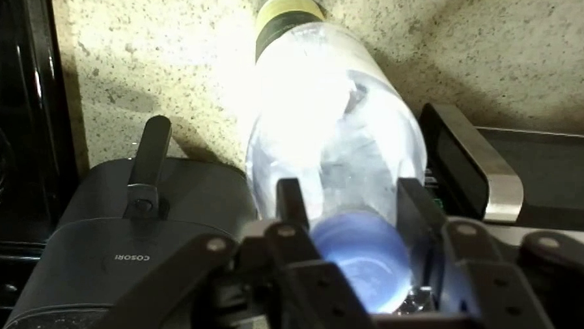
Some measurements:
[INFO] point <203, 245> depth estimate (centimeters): 11.6
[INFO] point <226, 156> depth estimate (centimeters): 67.4
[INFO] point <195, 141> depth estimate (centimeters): 65.8
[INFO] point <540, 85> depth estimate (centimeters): 66.0
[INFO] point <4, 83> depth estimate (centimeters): 54.6
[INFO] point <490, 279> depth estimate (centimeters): 10.1
